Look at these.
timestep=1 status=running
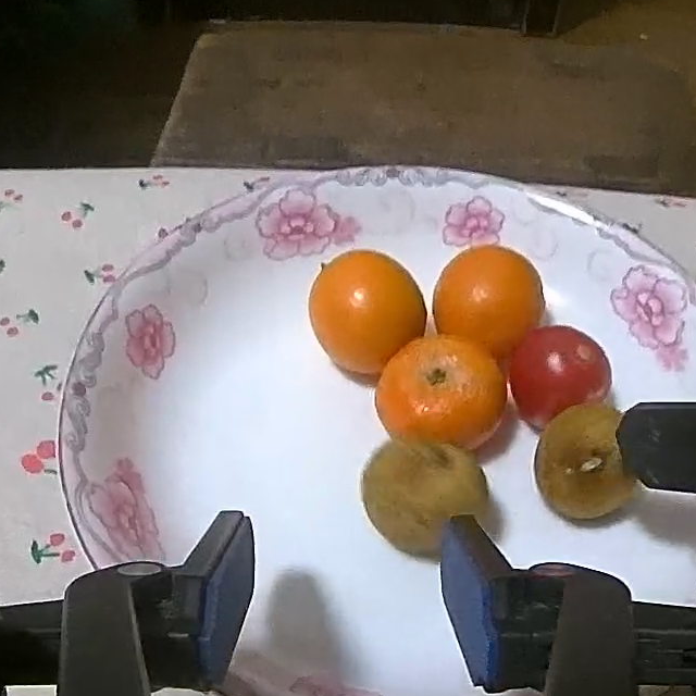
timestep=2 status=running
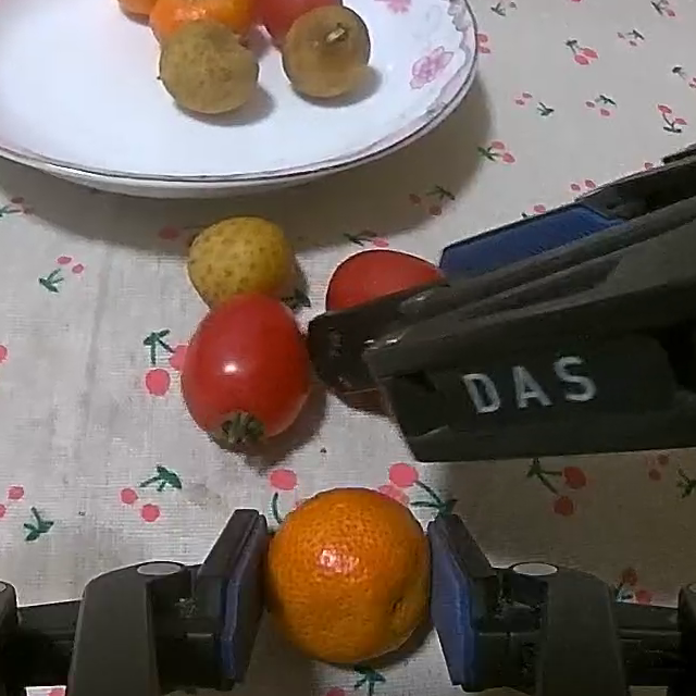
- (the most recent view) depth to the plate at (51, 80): 240 mm
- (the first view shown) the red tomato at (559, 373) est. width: 27 mm
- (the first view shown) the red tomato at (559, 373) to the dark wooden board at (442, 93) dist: 221 mm
